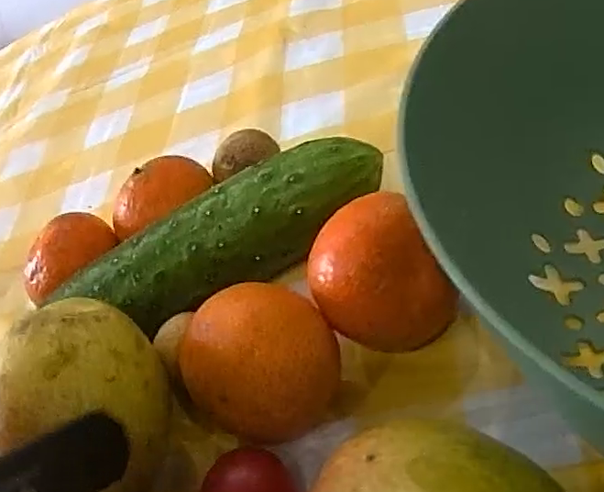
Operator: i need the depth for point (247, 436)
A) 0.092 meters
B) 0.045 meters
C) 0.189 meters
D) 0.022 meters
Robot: C)
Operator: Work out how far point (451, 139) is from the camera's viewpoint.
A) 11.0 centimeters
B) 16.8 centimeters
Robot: B)
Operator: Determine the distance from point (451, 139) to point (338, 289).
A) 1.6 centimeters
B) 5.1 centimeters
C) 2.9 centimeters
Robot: B)
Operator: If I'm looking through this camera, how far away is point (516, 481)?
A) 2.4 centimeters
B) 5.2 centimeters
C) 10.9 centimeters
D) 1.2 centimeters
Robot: C)
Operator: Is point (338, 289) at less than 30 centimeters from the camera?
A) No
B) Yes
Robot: B)
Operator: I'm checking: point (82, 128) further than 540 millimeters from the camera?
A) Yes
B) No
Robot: B)
